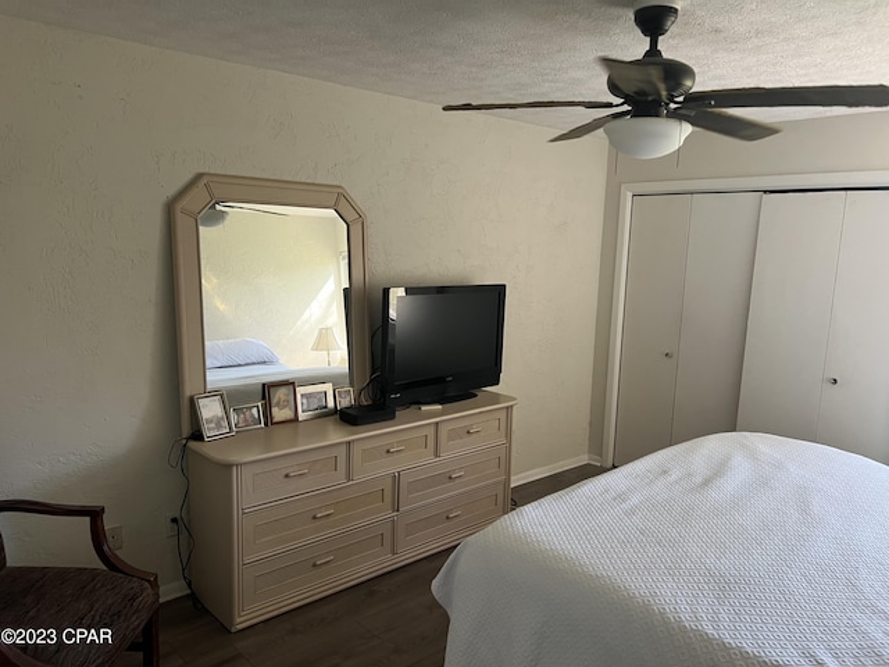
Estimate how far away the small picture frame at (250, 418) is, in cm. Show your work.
Endpoints: (232, 419), (264, 413)
True size ~ 15.0 cm
Apparent size = sqrt((264 - 232)**2 + (419 - 413)**2) = 33 px
Focal length ~ 620 px
Distance from the camera = focal length * true size / apparent size = 620 * 15.0 / 33 = 281.8 cm
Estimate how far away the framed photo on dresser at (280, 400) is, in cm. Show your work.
Endpoints: (280, 381), (280, 423)
True size ~ 20.4 cm
Apparent size = 423 - 381 = 42 px
Distance from the camera = focal length * true size / apparent size = 620 * 20.4 / 42 = 301.1 cm
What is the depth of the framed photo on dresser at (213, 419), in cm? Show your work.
Endpoints: (208, 392), (218, 439)
True size ~ 21.1 cm
Apparent size = sqrt((218 - 208)**2 + (439 - 392)**2) = 48 px
Distance from the camera = focal length * true size / apparent size = 620 * 21.1 / 48 = 272.5 cm
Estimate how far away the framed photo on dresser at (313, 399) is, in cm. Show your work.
Endpoints: (296, 403), (334, 399)
True size ~ 19.2 cm
Apparent size = sqrt((334 - 296)**2 + (403 - 399)**2) = 38 px
Distance from the camera = focal length * true size / apparent size = 620 * 19.2 / 38 = 313.3 cm
